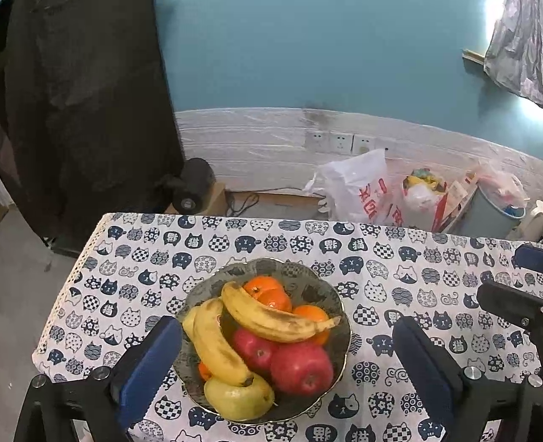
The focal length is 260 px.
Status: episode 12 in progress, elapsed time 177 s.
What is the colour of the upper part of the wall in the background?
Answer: Blue
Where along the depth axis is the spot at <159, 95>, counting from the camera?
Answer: Around 30.8 in.
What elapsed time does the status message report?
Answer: The reported elapsed time is 177 s.
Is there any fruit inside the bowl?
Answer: Yes, there is.
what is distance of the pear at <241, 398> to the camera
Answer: Somewhere near 8.3 in.
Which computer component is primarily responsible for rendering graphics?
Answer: The graphics processing unit (GPU)
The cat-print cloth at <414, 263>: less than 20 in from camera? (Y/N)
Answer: Y.
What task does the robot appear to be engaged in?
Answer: Handling fruit in a bowl
